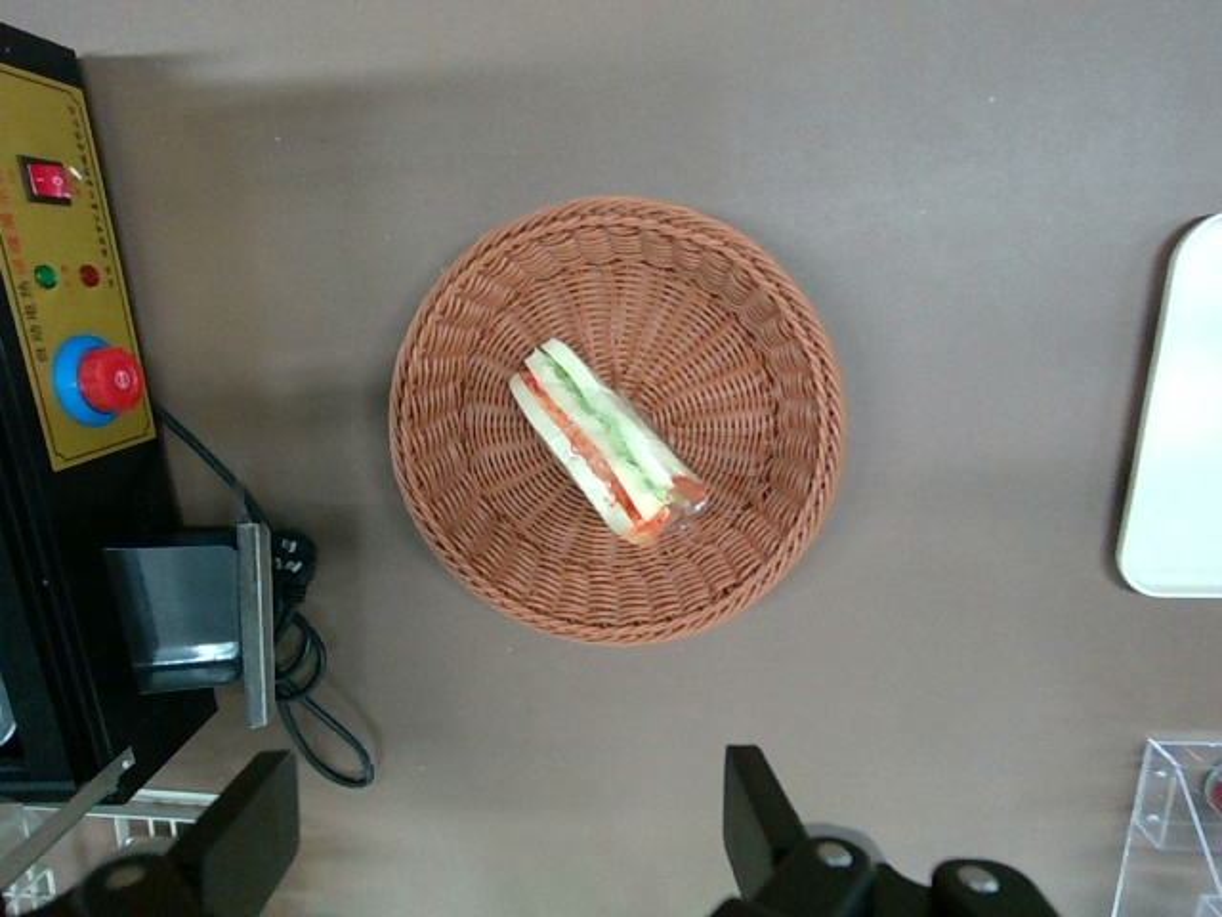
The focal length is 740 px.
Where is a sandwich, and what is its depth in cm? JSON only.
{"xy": [608, 446], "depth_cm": 43.4}
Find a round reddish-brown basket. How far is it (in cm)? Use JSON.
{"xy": [764, 344], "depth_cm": 48.9}
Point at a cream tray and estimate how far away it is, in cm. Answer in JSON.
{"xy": [1175, 440], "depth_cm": 50.2}
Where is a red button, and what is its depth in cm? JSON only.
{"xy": [86, 279], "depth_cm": 47.5}
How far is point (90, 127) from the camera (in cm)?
49.4
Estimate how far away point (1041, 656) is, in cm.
55.8
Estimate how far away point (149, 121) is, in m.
0.493
